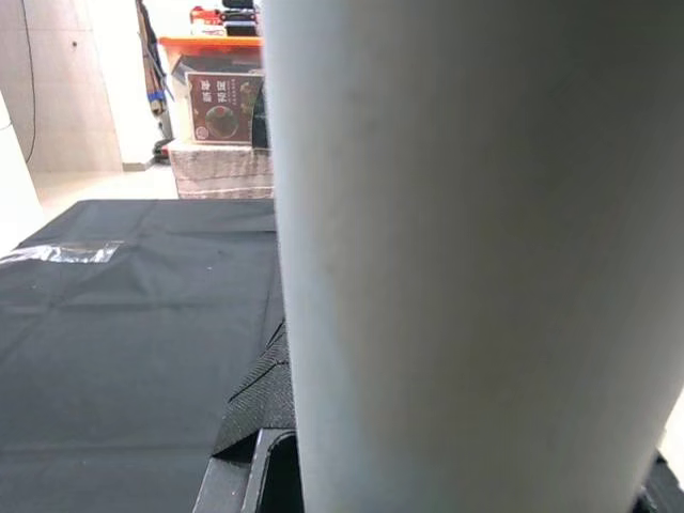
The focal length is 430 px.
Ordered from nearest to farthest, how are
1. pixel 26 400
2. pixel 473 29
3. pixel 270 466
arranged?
pixel 473 29 → pixel 270 466 → pixel 26 400

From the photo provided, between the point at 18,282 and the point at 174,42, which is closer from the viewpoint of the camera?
the point at 18,282

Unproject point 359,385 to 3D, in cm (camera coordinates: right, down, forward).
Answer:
(0.2, 1.5, 4.9)

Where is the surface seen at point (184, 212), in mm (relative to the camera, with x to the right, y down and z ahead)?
(-279, -70, 774)

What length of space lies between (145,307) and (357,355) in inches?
20.17

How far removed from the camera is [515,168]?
0.04 metres

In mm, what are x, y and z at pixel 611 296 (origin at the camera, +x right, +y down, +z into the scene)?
(26, 4, 42)

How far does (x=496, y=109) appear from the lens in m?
0.04

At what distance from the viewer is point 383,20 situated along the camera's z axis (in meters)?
0.04

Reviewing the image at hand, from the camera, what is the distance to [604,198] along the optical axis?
0.04 m

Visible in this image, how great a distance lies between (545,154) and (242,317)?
1.565 ft

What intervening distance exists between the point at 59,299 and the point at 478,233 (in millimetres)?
591

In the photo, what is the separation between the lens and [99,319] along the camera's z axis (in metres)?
0.48

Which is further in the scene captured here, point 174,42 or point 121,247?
point 174,42

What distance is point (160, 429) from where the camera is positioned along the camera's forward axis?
0.35 m

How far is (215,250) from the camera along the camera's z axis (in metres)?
0.64

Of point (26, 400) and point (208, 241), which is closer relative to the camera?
point (26, 400)

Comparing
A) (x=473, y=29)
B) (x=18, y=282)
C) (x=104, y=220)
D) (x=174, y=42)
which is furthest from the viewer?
(x=174, y=42)

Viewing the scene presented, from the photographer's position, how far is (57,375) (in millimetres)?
400

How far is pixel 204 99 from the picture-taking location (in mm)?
1212

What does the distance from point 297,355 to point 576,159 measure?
3.7cm

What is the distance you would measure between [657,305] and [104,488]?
1.187 ft

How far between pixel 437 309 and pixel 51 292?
0.61m
